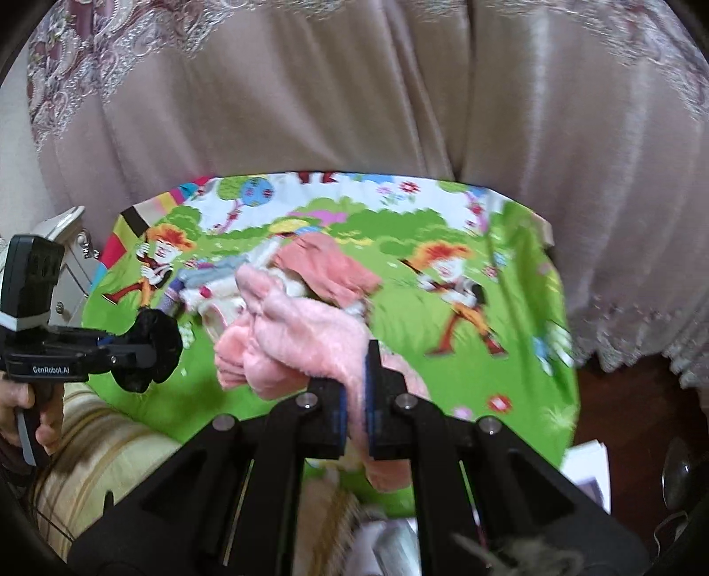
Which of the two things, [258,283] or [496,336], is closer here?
[258,283]

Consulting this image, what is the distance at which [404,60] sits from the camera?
41.2 centimetres

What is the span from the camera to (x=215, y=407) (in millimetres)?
282

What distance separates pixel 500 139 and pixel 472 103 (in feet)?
0.339

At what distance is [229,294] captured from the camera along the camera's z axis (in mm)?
354

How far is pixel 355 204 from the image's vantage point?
24.80 inches

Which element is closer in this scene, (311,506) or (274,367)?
(274,367)

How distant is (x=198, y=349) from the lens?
34.5cm

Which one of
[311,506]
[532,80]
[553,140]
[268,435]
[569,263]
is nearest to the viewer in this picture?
[268,435]

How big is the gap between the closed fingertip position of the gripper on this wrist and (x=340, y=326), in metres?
0.029

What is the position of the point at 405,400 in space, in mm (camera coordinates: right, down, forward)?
(14, 38, 76)

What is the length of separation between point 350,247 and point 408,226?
0.453 ft

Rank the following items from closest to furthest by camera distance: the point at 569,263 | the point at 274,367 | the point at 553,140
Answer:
the point at 274,367 < the point at 553,140 < the point at 569,263

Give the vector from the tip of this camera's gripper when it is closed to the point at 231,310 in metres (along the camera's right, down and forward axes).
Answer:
(-0.165, 0.009, 0.193)

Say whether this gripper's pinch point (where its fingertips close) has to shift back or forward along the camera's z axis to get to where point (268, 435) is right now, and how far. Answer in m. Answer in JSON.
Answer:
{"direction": "back", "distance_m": 0.069}

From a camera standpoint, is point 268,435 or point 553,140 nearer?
point 268,435

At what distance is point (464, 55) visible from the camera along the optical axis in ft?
1.215

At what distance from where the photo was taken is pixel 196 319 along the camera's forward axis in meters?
0.386

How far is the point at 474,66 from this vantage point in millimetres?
380

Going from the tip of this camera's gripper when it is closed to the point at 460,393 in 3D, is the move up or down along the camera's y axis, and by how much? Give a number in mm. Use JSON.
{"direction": "down", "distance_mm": 108}

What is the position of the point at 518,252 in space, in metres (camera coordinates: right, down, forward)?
(0.281, -0.040, 0.422)

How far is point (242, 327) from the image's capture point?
144 millimetres

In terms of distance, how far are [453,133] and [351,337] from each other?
1.922ft

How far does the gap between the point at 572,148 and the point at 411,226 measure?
0.410 m

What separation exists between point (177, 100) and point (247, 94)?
21.9 cm

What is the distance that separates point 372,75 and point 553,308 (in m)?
0.524

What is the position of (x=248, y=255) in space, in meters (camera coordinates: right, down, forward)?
(-0.190, -0.034, 0.444)
